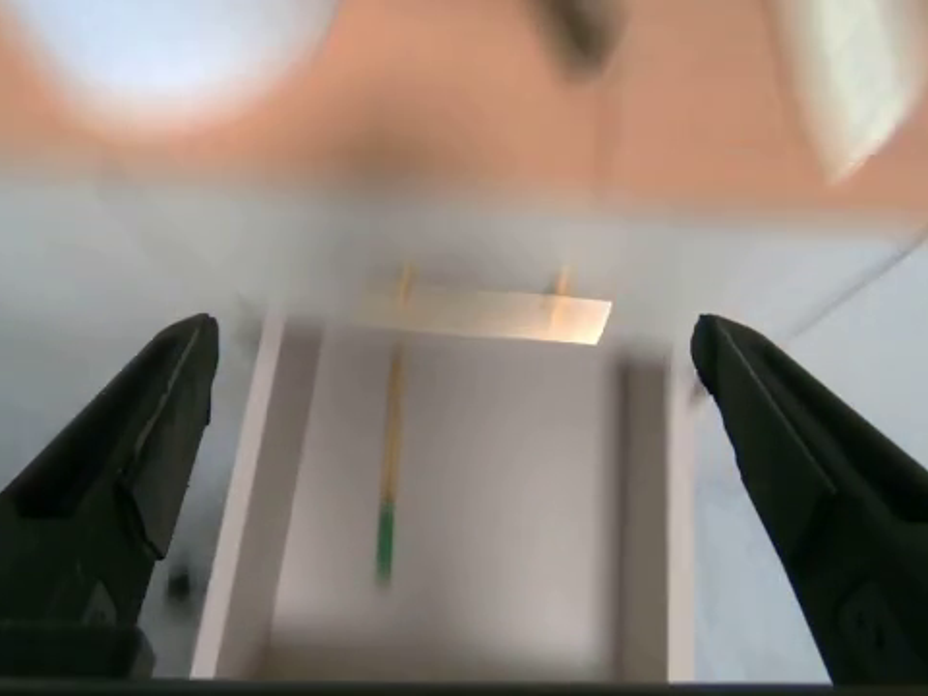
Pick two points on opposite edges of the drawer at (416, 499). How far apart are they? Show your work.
Actual size ≈ 34.6 cm
Opposite edges: (228, 496), (688, 505)
Apparent size = √((688 − 228)² + (505 − 496)²) = 460 px
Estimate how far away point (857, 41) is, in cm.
26.5
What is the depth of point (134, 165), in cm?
27.5
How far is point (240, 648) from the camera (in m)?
0.505
